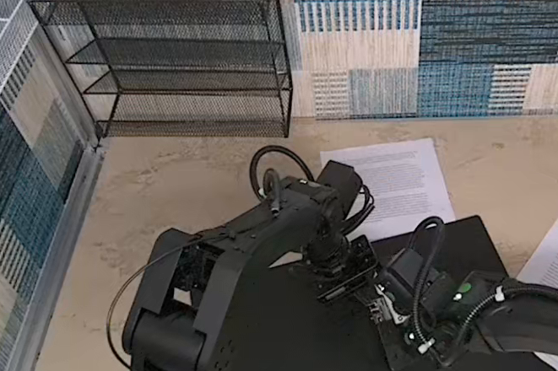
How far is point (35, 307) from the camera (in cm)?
104.5
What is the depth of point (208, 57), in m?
1.151
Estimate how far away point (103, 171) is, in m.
1.180
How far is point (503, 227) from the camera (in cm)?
107.6
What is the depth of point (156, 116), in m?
1.243
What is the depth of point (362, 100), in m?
1.242
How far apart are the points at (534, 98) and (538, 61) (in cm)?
8.6
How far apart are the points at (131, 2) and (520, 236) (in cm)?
75.2
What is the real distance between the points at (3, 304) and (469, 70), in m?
0.870
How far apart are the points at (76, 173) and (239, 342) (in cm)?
77.4
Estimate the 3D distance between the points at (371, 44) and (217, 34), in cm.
27.1
